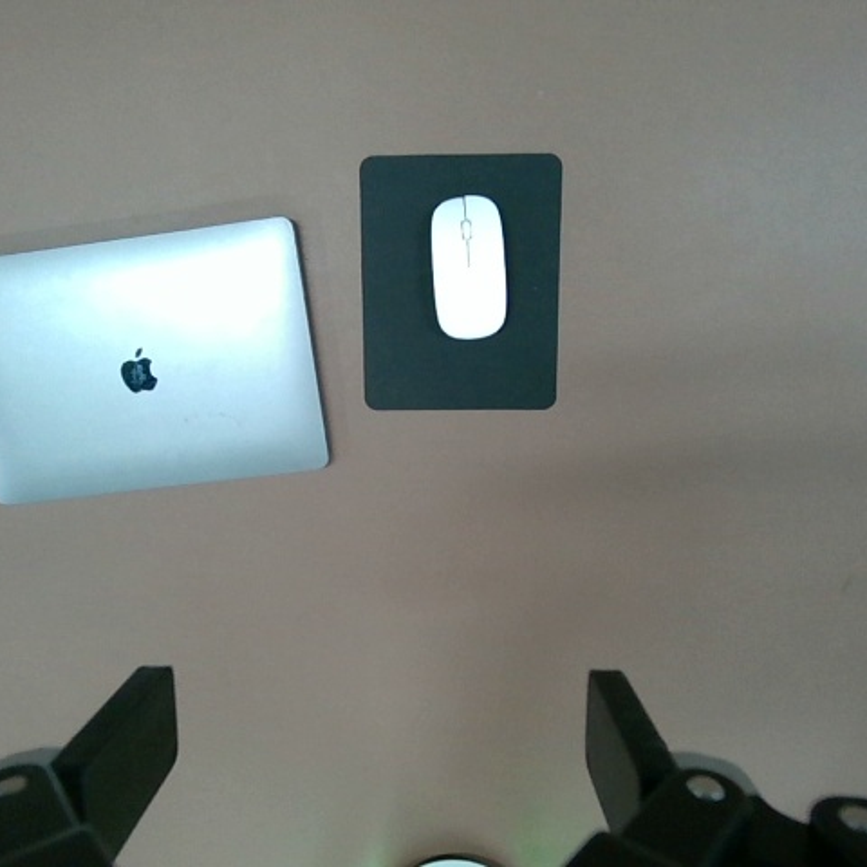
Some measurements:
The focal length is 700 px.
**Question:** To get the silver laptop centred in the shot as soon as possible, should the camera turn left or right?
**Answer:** left

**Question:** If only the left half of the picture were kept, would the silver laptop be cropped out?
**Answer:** no

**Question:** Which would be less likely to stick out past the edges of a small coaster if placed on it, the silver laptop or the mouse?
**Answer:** the mouse

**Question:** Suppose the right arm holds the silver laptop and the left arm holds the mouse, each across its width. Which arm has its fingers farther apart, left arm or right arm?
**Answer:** right arm

